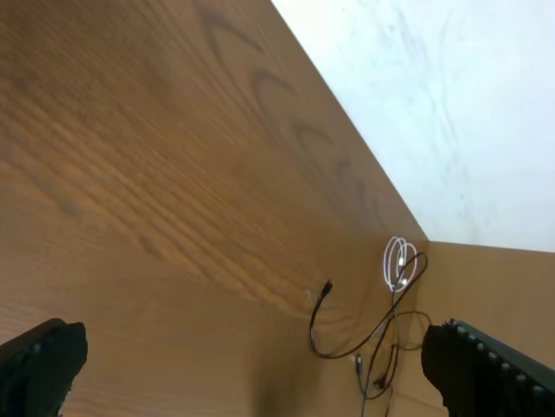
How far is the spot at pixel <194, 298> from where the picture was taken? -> Around 16.2 inches.
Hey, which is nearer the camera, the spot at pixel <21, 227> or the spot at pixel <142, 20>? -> The spot at pixel <21, 227> is closer to the camera.
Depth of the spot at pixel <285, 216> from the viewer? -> The camera is 21.0 inches from the spot at pixel <285, 216>.
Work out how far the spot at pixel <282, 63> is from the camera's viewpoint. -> Looks like 20.0 inches.
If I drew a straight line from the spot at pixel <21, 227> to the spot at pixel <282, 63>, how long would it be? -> That's roughly 14.7 inches.
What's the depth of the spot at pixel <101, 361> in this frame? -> The spot at pixel <101, 361> sits about 12.9 inches away.
